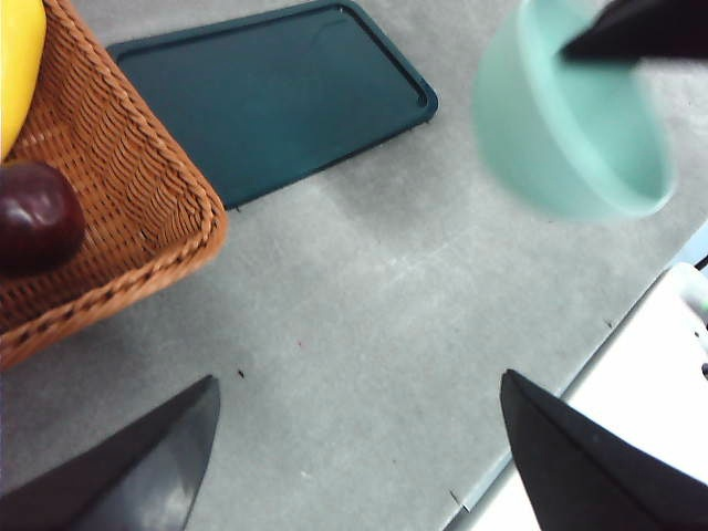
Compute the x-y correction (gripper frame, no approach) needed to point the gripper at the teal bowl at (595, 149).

Move the gripper 5.8 inches right and 1.1 inches up.

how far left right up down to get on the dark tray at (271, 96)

3.1 inches left and 2.2 inches up, roughly.

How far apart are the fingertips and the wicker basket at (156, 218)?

9.5 inches in a straight line.

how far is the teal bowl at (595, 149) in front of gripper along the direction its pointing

Close to 8.6 inches.

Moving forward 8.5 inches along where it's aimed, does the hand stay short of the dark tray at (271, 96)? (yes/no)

yes

